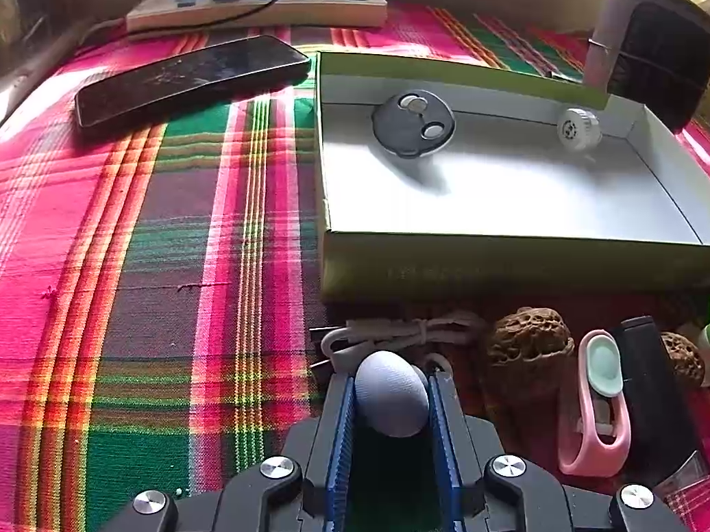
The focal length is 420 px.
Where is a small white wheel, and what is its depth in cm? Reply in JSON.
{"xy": [580, 129], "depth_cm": 23.3}
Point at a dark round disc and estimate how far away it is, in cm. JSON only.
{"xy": [413, 123], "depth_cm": 20.5}
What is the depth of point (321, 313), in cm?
14.9
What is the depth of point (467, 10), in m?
0.47
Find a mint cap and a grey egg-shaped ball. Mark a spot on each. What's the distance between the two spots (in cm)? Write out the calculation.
Mint cap: at (605, 365), depth ≈ 12.5 cm
Grey egg-shaped ball: at (393, 401), depth ≈ 10.9 cm
Difference across the image ≈ 7.1 cm
Depth difference = 12.5 − 10.9 = 1.6 cm
Distance = √(difference across the image² + depth difference²) = √(7.1² + 1.6²) = 7.3 cm
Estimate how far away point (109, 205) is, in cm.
16.7
